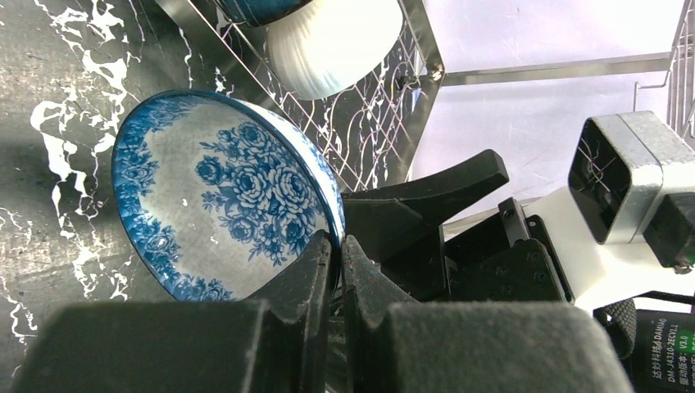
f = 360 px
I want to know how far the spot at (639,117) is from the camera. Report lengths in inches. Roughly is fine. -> 5 inches
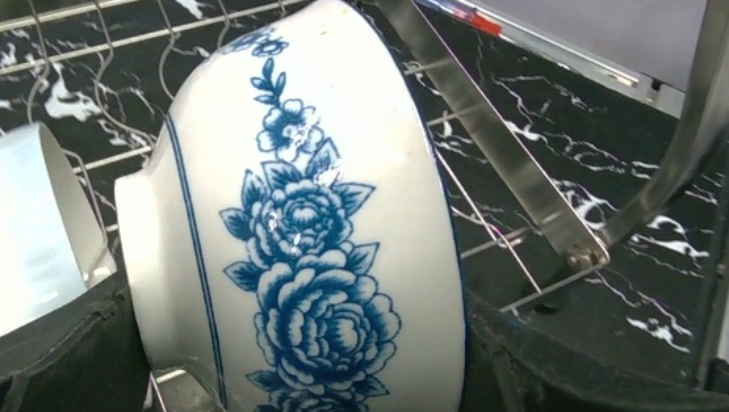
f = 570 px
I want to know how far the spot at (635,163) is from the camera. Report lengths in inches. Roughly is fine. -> 17 inches
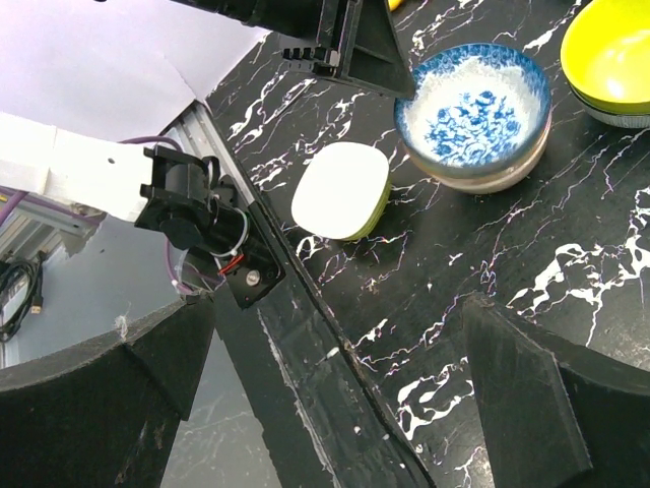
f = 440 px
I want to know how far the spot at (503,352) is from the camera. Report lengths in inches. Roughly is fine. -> 4 inches
